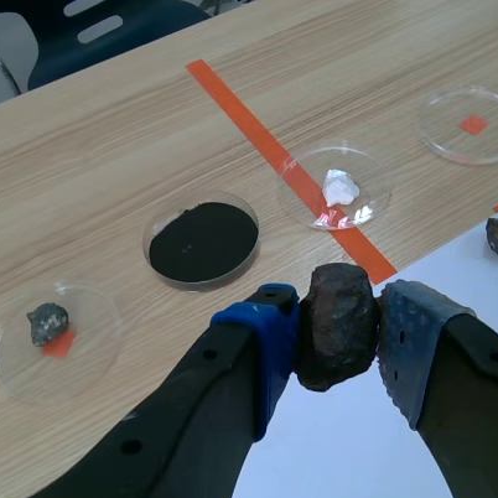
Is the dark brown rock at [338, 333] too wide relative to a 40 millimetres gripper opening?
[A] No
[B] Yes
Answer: [A] No
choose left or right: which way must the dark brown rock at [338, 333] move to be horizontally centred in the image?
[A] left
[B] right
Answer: [A] left
